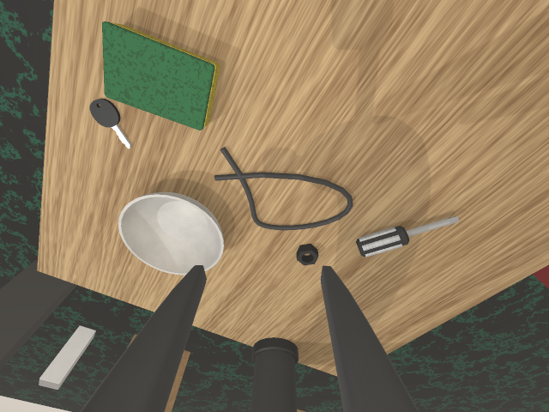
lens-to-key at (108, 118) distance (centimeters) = 23.8
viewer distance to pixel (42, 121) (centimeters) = 103.4
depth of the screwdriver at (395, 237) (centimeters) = 28.0
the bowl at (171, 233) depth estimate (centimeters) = 31.5
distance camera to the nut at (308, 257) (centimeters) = 32.7
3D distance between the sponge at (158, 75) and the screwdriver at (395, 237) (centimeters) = 29.1
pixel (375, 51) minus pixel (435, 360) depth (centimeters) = -175.7
